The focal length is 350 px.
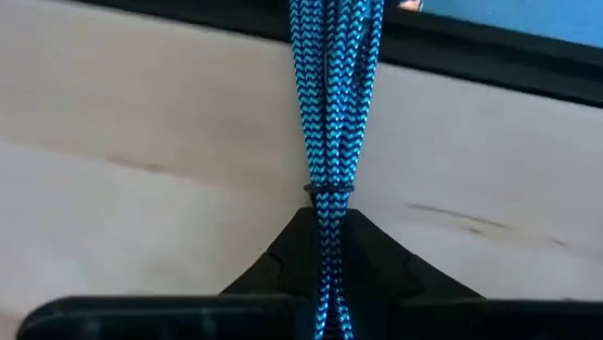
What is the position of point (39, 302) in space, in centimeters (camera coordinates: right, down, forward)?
(-6.2, 3.1, 8.1)

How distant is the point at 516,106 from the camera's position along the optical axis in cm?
9.7

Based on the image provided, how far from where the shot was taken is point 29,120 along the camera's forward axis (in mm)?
86

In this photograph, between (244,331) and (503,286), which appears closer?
(244,331)

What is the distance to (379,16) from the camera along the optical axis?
91mm

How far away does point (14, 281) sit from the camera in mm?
81

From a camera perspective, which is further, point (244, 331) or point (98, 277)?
point (98, 277)

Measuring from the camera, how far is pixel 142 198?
3.39 inches

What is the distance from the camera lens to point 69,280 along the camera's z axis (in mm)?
82

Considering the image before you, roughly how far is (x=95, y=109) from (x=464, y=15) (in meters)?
0.103

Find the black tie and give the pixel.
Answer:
(329, 190)

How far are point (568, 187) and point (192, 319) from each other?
104mm

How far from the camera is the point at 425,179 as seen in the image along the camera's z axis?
0.093m

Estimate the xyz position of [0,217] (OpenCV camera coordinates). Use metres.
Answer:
(-0.072, 0.011, 0.083)

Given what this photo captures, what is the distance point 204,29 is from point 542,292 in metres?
0.113

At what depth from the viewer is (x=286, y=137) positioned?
3.58 inches

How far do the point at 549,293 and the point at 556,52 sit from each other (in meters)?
0.065
